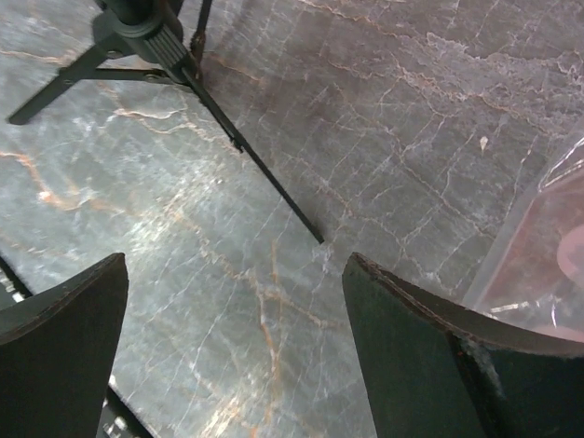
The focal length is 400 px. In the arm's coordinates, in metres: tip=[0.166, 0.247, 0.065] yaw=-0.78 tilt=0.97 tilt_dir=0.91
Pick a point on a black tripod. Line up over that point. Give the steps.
Black tripod: pixel (138, 28)
Spot straight below the gripper: (255, 256)
Gap right in the image ≈ -0.033 m
Gap up in the image ≈ 0.084 m
Image right, in the arm's axes = (cos(yaw), sin(yaw)) = (cos(-0.78), sin(-0.78)) = (0.711, -0.703)
Image up, in the arm's axes = (-sin(yaw), cos(yaw)) = (0.703, 0.711)
Move = gap right × image right + gap up × image up = -0.033 × (0.711, -0.703) + 0.084 × (0.703, 0.711) = (0.036, 0.083) m
New position = tip + move = (0.166, 0.247) + (0.036, 0.083) = (0.202, 0.330) m
Distance to move = √(0.036² + 0.083²) = 0.090 m
Lined up before moving (within 0.02 m)? 0.090 ≥ 0.02, so no
